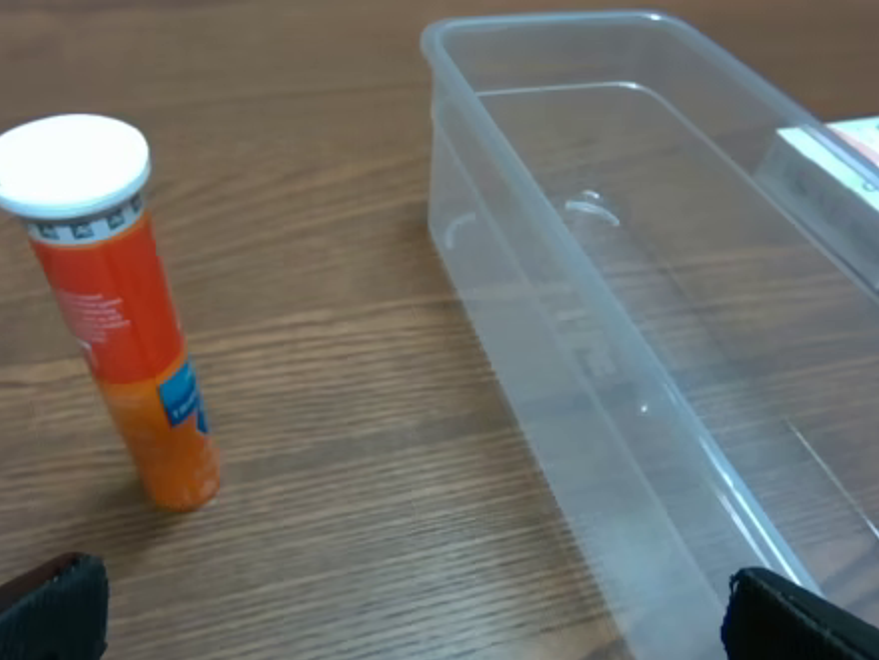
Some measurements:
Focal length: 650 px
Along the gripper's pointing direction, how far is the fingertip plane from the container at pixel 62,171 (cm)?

~6.6 cm.

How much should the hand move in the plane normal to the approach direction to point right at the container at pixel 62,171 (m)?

0.072 m left / 0.049 m up.

